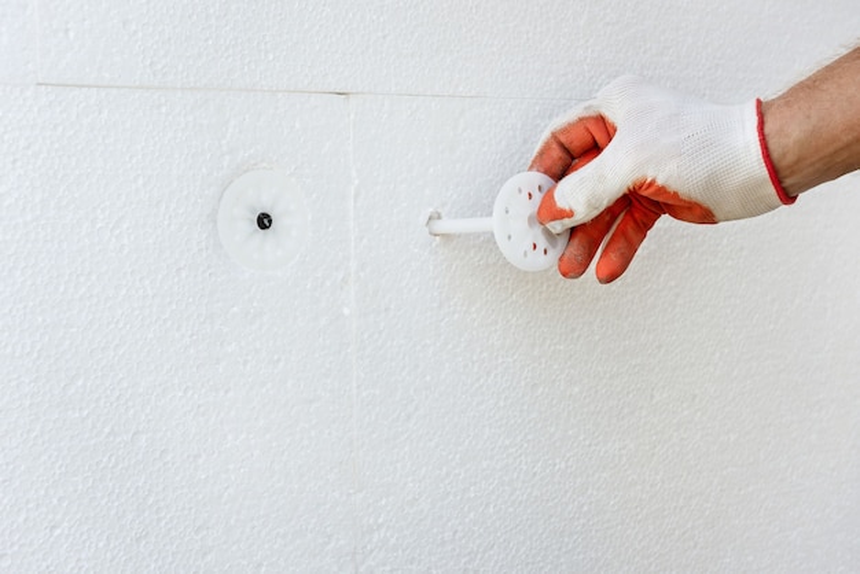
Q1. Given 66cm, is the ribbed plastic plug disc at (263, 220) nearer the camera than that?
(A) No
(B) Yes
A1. A

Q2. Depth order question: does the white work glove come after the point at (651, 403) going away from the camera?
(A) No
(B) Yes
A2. A

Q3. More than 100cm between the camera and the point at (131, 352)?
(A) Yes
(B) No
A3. B

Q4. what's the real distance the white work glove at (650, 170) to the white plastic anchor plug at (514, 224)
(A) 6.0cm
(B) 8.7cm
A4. B

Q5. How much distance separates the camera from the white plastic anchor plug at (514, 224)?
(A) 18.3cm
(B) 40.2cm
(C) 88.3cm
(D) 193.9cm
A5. C

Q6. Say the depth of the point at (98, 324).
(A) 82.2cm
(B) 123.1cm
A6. A

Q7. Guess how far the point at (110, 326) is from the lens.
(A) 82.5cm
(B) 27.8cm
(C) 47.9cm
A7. A

